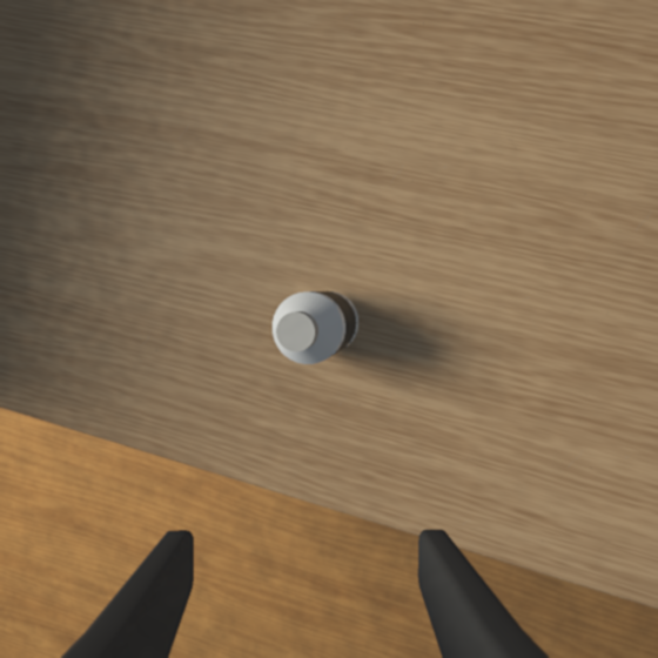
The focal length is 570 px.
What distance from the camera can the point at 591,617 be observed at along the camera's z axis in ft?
4.191

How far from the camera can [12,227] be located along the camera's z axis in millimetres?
611

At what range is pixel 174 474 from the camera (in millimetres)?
1455

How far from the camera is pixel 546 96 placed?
0.497 m

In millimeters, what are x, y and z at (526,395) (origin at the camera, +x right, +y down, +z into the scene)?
(180, 60, 519)

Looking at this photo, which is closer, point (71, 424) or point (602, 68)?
point (602, 68)

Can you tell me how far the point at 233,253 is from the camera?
564 millimetres

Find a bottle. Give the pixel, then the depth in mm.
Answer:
[314,326], 427 mm

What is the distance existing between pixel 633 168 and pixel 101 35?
20.52 inches

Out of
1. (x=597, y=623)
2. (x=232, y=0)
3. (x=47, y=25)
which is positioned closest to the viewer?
(x=232, y=0)

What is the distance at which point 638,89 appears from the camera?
1.584ft

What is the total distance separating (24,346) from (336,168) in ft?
1.266

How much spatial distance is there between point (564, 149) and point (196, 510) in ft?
4.123

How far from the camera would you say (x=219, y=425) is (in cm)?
58.0

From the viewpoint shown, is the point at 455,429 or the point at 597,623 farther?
the point at 597,623

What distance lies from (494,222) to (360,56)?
19.6cm

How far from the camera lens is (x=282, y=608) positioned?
1.423m

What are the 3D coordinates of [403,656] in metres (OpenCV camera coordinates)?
(0.179, 0.785, 1.370)
